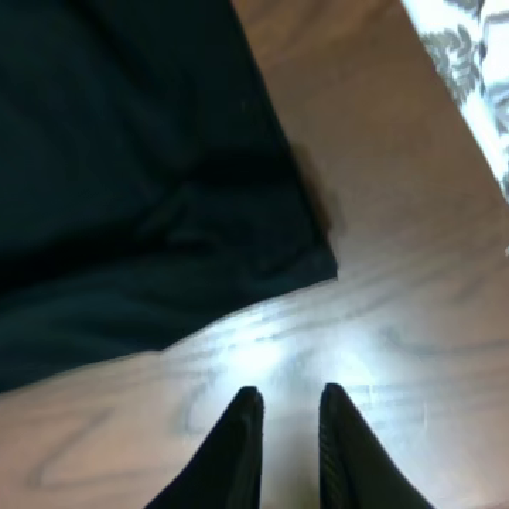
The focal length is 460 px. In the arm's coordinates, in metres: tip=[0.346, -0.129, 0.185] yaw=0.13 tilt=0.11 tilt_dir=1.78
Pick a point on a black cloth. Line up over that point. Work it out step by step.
Black cloth: pixel (77, 211)
Spot straight below the gripper: (295, 210)
Gap right in the image ≈ -0.138 m
Gap up in the image ≈ -0.003 m
Image right, in the arm's axes = (cos(yaw), sin(yaw)) = (cos(0.13), sin(0.13)) = (0.992, 0.130)
Image up, in the arm's axes = (-sin(yaw), cos(yaw)) = (-0.130, 0.992)
Move = gap right × image right + gap up × image up = -0.138 × (0.992, 0.130) + (-0.003) × (-0.130, 0.992) = (-0.137, -0.021) m
Goal = tip + move = (0.346, -0.129) + (-0.137, -0.021) = (0.209, -0.150) m
Length of the move = √((-0.137)² + (-0.021)²) = 0.139 m
Lined up to begin with (within 0.02 m)? 0.139 ≥ 0.02, so no
